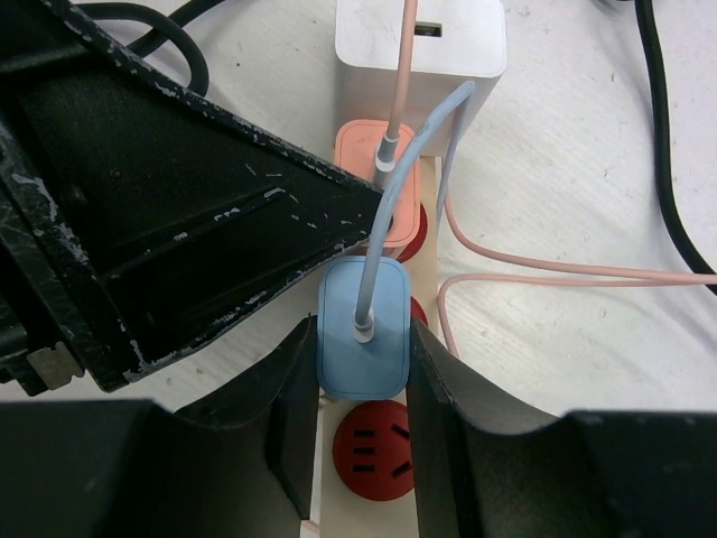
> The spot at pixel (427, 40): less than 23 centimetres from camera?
Yes.
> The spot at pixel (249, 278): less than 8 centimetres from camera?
No.
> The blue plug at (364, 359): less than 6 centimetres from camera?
No.
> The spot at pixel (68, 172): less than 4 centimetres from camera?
No.
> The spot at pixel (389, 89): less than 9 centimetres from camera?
No.
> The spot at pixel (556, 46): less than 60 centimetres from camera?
Yes.
